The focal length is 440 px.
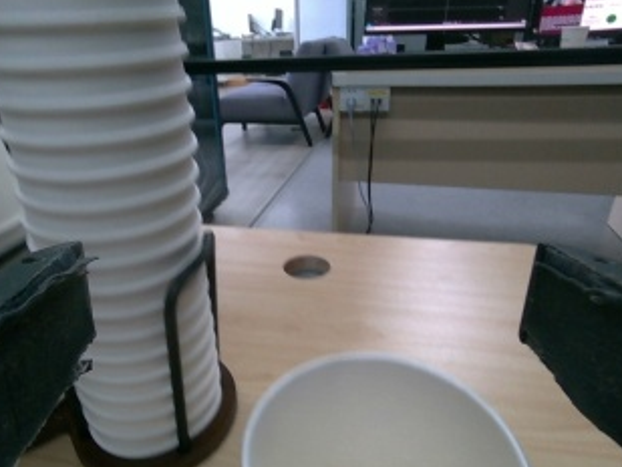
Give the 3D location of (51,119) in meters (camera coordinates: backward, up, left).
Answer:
(-0.158, 0.044, 0.100)

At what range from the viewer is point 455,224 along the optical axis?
2.149 metres

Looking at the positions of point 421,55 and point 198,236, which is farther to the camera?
point 421,55

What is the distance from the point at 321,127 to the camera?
392.0 cm

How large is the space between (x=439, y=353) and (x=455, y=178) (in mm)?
1373

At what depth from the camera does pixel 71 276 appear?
0.076 metres

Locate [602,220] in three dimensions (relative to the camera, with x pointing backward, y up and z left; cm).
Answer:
(-217.8, 6.1, -135.7)

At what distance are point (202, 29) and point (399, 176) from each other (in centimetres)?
108.7

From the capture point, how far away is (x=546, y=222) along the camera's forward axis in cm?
216.5

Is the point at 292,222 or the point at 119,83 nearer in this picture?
the point at 119,83

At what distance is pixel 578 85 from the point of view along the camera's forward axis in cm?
143.2

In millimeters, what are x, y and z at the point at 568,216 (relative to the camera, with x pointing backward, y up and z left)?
(-2227, 83, -1232)

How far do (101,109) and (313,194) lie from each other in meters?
2.363

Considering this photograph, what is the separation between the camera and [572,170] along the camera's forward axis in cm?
153.9

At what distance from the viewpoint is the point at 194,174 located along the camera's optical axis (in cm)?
20.9

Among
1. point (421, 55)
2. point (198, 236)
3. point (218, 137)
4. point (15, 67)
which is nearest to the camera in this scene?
point (15, 67)

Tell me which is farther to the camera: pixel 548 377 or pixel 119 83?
pixel 548 377

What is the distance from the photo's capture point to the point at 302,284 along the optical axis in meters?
0.433

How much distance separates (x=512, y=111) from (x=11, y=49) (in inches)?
62.41

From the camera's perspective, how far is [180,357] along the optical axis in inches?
8.94

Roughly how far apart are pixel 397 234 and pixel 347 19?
3375 millimetres

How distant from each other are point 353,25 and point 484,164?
3520 mm

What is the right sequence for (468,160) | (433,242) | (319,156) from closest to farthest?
(433,242) → (468,160) → (319,156)
